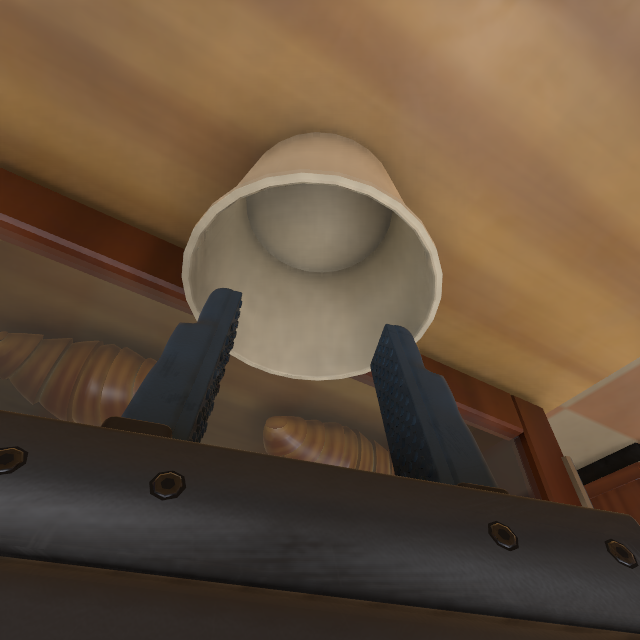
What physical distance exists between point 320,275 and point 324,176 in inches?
4.53

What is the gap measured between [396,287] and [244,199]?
0.091 meters

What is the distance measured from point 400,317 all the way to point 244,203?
0.101 meters

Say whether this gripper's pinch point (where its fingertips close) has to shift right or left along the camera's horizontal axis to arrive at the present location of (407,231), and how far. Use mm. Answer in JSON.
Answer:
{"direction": "right", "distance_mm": 45}

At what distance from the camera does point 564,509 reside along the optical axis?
0.070 m

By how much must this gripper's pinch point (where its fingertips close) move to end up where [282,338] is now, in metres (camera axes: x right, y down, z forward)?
(-0.015, 0.006, 0.055)

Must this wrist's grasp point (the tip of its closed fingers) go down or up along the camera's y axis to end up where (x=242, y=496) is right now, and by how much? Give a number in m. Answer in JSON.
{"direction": "down", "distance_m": 0.021}

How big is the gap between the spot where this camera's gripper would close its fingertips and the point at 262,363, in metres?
0.050

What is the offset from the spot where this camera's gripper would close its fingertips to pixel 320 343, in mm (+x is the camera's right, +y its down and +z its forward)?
(4, 8, 57)

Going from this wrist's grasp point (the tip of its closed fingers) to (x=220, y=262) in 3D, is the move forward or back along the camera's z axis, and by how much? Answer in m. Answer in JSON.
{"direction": "forward", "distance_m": 0.037}

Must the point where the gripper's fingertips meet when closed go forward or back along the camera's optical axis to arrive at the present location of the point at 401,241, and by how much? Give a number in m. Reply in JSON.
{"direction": "forward", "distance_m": 0.049}

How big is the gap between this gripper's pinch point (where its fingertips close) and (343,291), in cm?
8.2

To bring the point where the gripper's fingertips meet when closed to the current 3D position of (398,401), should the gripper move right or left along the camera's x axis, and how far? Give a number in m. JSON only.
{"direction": "right", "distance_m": 0.028}

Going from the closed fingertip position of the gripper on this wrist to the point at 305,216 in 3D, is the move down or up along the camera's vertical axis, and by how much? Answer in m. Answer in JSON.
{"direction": "up", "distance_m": 0.060}

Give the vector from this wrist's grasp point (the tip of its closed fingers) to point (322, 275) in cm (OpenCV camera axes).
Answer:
(0.5, -3.1, 9.1)

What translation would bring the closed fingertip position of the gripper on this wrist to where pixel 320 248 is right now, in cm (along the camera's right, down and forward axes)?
(0.4, -4.5, 8.1)

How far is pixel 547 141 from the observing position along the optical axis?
0.626 feet

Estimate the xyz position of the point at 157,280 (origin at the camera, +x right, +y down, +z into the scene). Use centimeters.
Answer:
(-8.3, -2.0, 20.7)

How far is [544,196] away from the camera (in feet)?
0.685

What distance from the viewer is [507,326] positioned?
27.0 cm
